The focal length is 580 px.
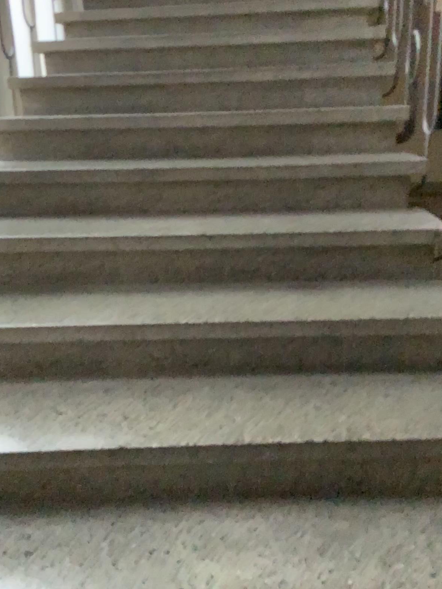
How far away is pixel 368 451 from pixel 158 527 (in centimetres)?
46

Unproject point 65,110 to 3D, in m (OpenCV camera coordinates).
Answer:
(-0.65, -0.77, 2.46)

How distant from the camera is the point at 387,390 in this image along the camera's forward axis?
141 centimetres

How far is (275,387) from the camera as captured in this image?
4.73ft

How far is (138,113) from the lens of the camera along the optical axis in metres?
2.39

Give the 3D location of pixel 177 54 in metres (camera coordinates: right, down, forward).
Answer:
(-0.20, -1.11, 2.70)

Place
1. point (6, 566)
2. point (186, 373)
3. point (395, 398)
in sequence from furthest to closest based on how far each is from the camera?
point (186, 373) → point (395, 398) → point (6, 566)

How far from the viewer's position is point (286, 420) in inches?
51.0

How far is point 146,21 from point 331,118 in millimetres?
1337

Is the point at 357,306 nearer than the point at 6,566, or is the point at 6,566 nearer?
the point at 6,566

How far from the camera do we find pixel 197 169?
6.52 ft

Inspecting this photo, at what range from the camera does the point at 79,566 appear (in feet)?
3.66

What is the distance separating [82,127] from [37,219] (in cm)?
53

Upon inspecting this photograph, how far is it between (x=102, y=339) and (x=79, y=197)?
28.0 inches

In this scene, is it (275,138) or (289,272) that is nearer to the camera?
(289,272)

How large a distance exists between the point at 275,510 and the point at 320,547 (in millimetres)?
139

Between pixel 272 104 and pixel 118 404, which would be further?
pixel 272 104

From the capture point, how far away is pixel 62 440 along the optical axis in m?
1.25

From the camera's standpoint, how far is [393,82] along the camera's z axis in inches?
90.5

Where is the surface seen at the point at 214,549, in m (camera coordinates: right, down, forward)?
(-0.01, 0.50, 1.14)

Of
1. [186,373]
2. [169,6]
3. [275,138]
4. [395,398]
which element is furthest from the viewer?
[169,6]

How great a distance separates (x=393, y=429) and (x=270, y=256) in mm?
657

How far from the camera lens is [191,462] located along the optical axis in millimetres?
1256
